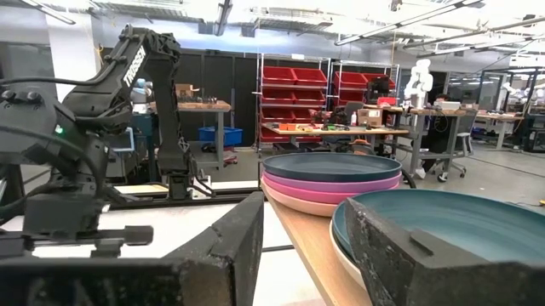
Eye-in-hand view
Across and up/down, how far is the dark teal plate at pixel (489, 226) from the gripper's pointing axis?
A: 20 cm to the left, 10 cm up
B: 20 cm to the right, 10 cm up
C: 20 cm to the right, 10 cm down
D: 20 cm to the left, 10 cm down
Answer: C
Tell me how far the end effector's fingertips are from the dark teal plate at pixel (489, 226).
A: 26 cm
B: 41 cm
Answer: A
